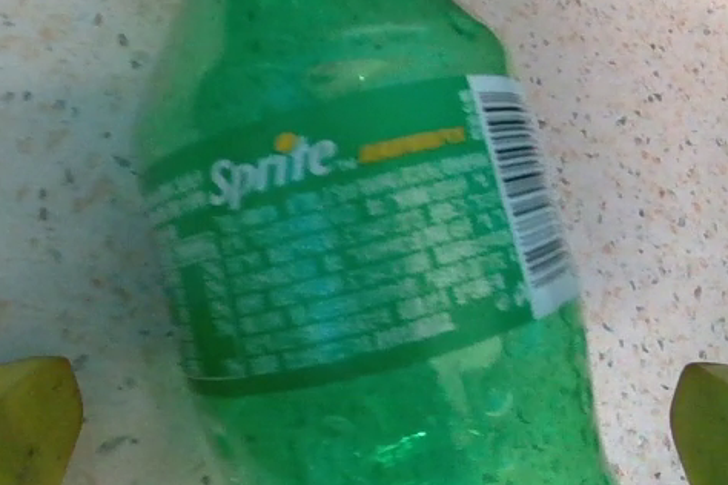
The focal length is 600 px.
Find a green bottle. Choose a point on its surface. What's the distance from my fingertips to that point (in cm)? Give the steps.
Where the fingertips would meet: pixel (373, 393), depth ≈ 9.3 cm
Green bottle: pixel (373, 289), depth ≈ 6.9 cm
Forward = object depth - fingertip depth = 6.9 - 9.3 = -2.4 cm
Right of the fingertips ≈ 0.0 cm
Down from the fingertips ≈ -2.1 cm
Distance = √(forward² + right² + down²) = √((-2.4)² + 0.0² + (-2.1)²) = 3.2 cm
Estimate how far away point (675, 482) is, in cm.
15.9
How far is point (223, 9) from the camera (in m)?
0.083
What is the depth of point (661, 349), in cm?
16.7
